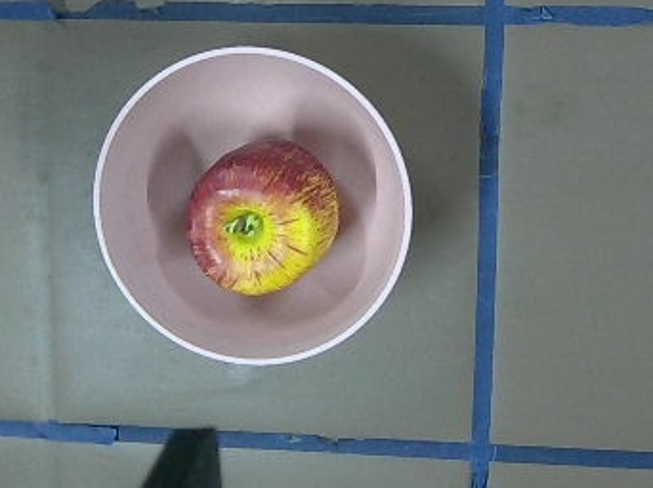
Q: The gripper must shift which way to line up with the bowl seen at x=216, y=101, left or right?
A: Left
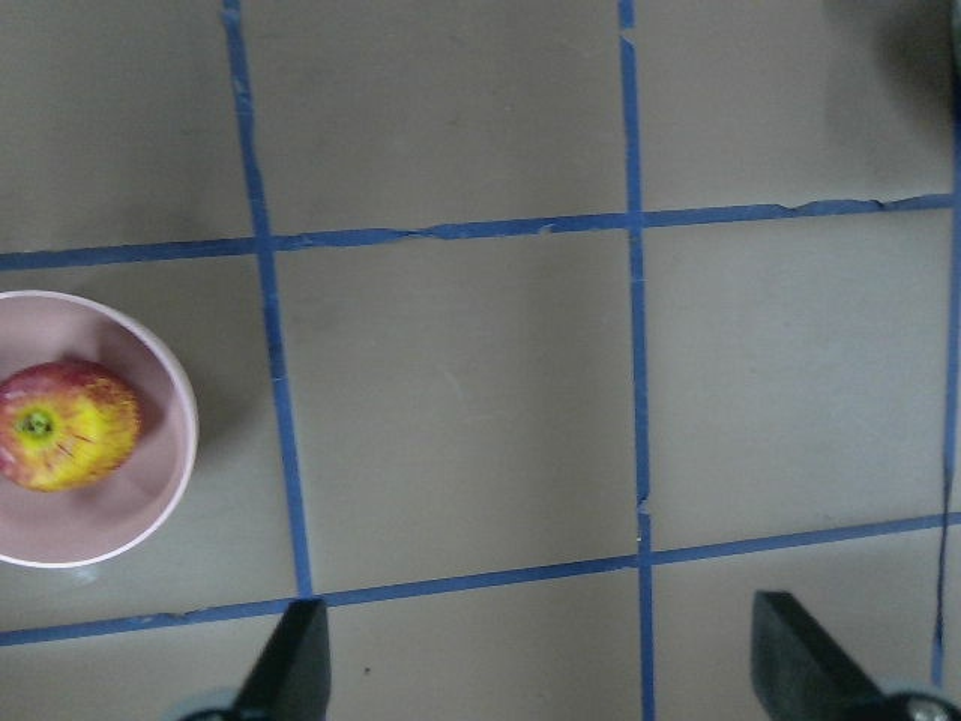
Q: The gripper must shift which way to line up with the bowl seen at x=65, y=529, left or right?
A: Left
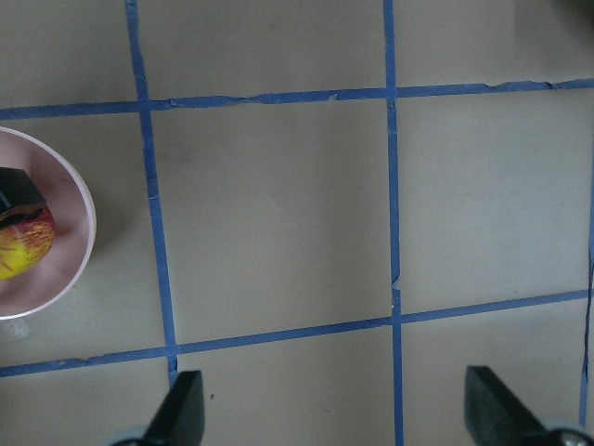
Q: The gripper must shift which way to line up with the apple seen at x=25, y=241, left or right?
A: Left
